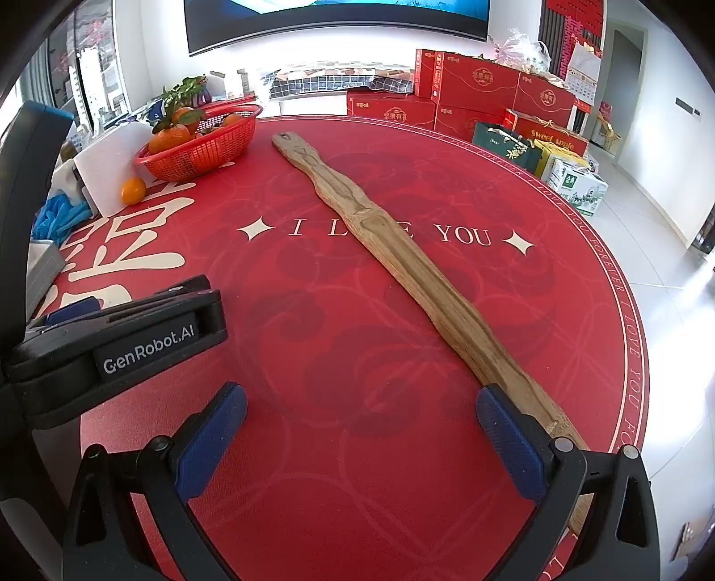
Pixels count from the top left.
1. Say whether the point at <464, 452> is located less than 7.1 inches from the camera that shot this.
yes
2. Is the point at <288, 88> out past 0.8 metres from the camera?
yes
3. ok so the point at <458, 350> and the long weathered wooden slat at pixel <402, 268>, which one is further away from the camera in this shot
long weathered wooden slat at pixel <402, 268>
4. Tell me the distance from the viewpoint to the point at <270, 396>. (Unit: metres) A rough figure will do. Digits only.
0.11
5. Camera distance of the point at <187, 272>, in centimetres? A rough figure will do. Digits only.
16
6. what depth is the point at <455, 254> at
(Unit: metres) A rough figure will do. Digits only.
0.16
